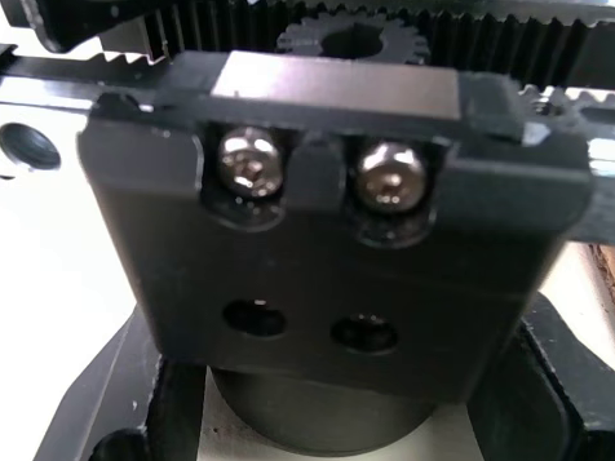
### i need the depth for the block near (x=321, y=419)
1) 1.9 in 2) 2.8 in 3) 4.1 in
2

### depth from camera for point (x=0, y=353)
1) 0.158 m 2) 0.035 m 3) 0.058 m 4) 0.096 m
4

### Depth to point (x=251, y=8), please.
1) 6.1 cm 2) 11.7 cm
1

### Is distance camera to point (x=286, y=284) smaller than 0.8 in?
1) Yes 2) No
2

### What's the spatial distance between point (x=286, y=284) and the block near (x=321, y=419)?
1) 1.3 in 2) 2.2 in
1

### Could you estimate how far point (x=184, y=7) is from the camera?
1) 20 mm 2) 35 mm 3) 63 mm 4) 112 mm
3

